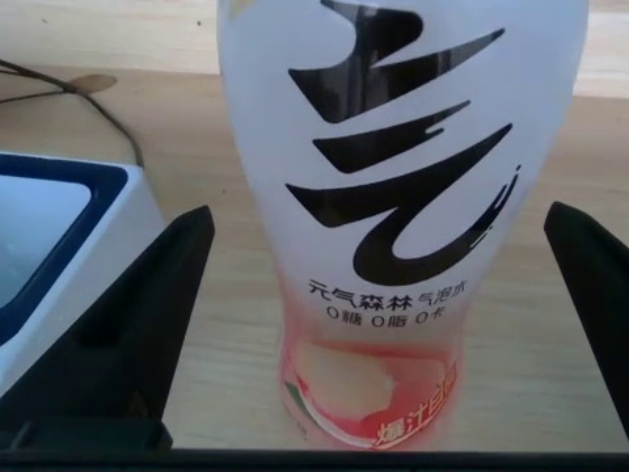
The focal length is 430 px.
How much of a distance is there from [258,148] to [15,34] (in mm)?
491

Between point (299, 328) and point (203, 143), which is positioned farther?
point (203, 143)

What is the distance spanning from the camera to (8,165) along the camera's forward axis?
0.661 feet

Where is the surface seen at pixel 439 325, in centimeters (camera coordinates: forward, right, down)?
(10.1, 3.0, 2.2)

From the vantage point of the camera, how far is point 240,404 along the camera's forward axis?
185 mm

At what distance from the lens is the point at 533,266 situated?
0.799 feet

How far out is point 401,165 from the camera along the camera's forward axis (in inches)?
2.49

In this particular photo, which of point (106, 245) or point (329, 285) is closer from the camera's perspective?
point (329, 285)

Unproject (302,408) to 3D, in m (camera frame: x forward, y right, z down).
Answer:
(0.132, -0.004, 0.053)

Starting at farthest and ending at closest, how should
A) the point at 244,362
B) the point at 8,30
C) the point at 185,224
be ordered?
the point at 8,30 → the point at 244,362 → the point at 185,224

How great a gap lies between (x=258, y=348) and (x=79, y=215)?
0.095 m

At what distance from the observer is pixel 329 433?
0.129 metres

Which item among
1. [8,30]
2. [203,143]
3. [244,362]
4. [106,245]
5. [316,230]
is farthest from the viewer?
[8,30]

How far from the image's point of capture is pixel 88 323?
81 mm

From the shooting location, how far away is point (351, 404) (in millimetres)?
119

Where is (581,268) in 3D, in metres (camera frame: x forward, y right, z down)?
(0.099, 0.066, 0.008)

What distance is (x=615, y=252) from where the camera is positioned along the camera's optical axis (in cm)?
9.2

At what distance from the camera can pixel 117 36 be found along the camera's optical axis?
16.52 inches

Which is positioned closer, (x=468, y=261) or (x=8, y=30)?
(x=468, y=261)

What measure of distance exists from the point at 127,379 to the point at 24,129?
381 mm

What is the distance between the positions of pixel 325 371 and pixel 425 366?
27 mm

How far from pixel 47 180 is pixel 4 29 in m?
0.345
